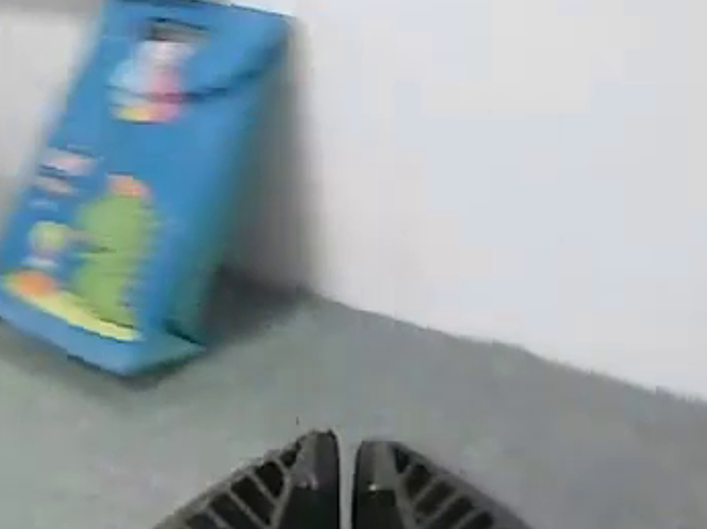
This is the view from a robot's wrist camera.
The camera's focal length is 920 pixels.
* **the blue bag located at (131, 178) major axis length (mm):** 261
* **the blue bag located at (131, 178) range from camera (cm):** 63.5
